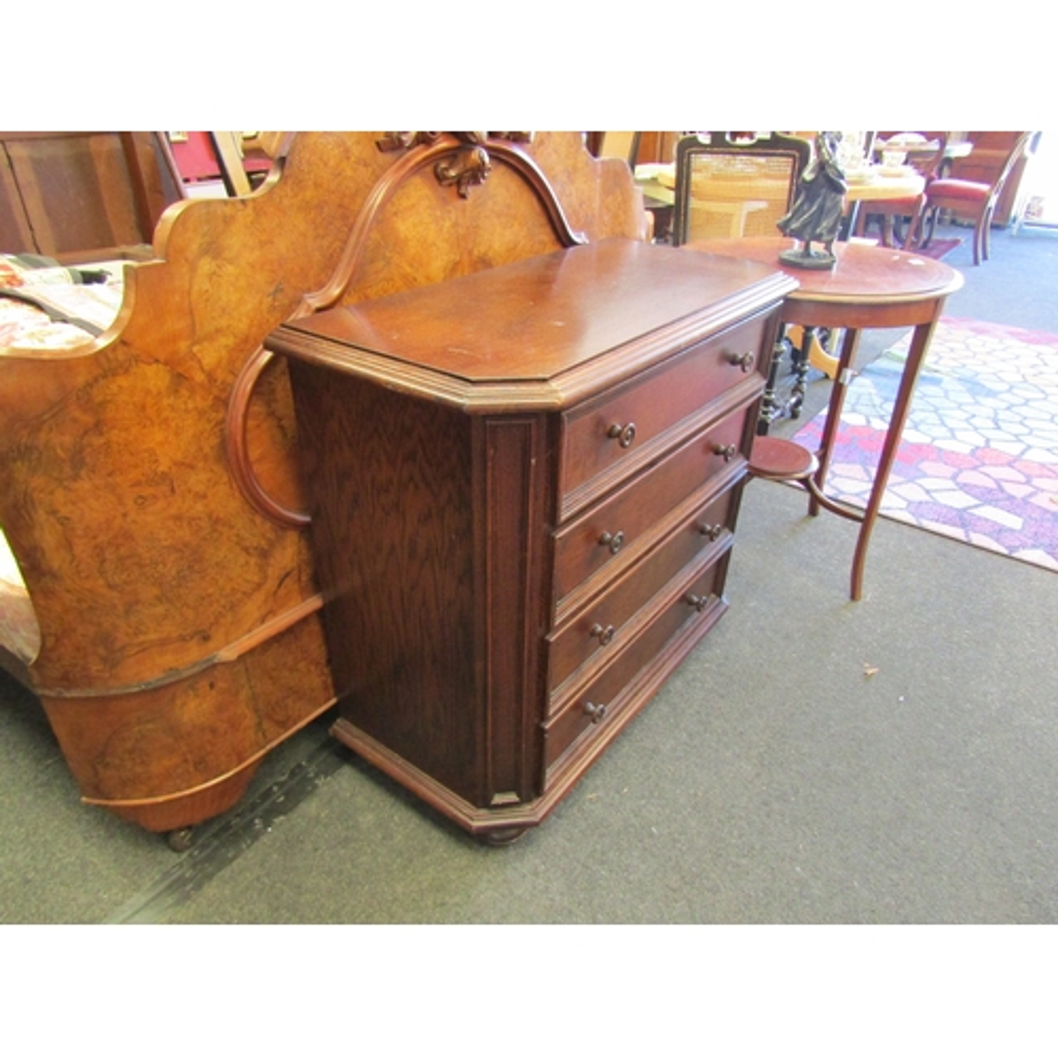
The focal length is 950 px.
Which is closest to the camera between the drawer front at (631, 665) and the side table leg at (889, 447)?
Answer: The drawer front is closer.
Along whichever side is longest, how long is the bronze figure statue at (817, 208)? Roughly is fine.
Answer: That's around 0.3 meters.
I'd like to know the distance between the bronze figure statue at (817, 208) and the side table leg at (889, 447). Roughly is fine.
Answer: Around 0.6 meters, point to point.
